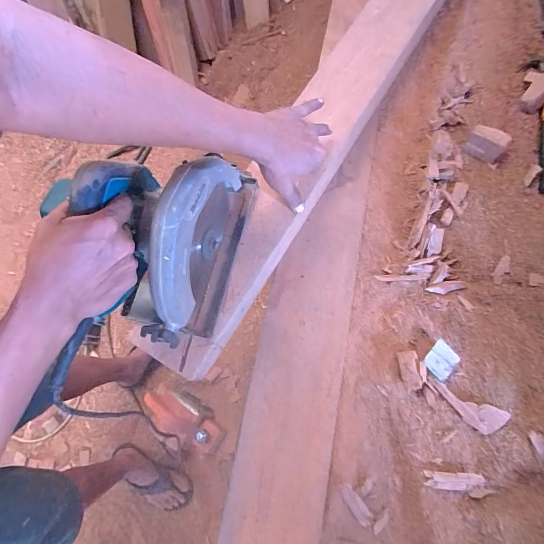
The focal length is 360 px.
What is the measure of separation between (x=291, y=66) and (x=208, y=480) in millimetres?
1781

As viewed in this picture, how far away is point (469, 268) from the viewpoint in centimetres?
56.0

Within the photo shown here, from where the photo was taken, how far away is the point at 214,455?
3.642 feet

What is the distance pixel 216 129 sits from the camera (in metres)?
0.332

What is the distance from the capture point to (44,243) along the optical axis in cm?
31.1

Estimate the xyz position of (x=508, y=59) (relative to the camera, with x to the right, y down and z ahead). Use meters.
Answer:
(0.447, -0.402, 0.680)

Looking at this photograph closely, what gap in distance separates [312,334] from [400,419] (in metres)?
0.163

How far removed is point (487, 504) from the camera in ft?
1.515

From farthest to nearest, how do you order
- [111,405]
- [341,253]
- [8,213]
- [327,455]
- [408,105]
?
[8,213]
[111,405]
[408,105]
[341,253]
[327,455]

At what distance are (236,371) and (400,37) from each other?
1.015 m

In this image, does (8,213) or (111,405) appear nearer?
(111,405)

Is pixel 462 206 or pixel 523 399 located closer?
pixel 523 399

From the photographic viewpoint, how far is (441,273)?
553 mm

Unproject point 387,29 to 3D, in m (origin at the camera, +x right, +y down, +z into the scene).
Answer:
(0.201, -0.423, 0.627)

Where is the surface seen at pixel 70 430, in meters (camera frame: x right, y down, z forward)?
(-0.701, 0.550, 1.250)

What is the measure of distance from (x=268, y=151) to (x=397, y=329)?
0.306 meters

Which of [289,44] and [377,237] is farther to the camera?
[289,44]

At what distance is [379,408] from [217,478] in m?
0.791

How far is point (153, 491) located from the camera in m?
1.087

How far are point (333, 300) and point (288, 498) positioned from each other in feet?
0.883

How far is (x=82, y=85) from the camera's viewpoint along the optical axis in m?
0.243

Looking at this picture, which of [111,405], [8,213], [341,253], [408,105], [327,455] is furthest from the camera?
[8,213]

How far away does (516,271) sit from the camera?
0.543 m
